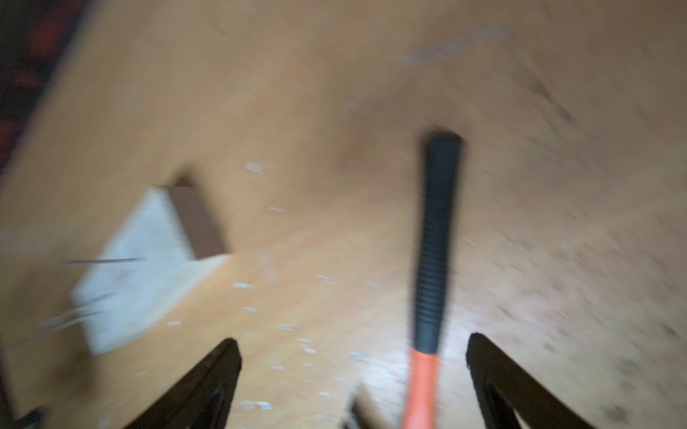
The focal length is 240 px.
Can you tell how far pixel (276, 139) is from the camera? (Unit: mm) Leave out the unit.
220

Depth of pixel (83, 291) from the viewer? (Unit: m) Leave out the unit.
0.283

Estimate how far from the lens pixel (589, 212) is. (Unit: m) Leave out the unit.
0.141

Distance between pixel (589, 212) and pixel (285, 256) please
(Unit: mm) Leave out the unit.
220

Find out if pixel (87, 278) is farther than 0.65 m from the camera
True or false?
False

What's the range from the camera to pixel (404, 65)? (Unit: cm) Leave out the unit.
17.6

